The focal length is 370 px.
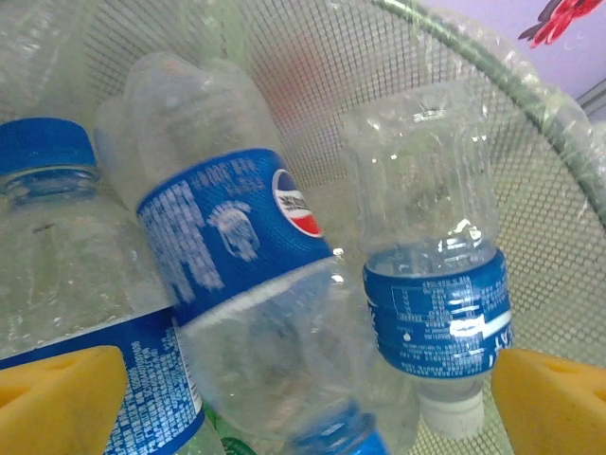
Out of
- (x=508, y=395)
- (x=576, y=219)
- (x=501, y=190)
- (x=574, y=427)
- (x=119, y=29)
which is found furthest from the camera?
(x=501, y=190)

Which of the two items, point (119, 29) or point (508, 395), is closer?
point (508, 395)

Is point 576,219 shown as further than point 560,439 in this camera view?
Yes

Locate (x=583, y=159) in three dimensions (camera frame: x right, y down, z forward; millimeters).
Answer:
(124, -30, 162)

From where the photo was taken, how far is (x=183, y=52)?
0.168m

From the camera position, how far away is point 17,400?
0.205 feet

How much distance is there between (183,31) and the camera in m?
0.160

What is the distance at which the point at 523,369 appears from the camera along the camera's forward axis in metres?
0.080

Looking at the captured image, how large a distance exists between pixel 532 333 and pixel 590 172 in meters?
0.080

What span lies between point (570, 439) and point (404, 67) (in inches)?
6.56

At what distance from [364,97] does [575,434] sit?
17.8 cm

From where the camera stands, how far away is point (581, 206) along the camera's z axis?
0.164 m

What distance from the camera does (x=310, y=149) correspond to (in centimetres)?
24.8

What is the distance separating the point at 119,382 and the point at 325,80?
0.565 feet

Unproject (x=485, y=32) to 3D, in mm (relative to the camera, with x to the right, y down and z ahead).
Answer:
(83, -88, 167)

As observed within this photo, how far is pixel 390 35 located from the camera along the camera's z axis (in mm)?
176

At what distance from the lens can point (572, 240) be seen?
0.549ft

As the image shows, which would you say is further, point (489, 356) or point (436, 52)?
point (436, 52)

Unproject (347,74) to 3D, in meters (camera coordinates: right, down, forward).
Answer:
(0.024, -0.081, 0.197)

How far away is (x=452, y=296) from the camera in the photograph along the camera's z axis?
0.145 m

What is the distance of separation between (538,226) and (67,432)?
19.6 cm

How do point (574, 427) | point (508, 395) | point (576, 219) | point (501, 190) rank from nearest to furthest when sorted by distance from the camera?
point (574, 427) → point (508, 395) → point (576, 219) → point (501, 190)

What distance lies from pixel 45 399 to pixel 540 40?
55.4cm
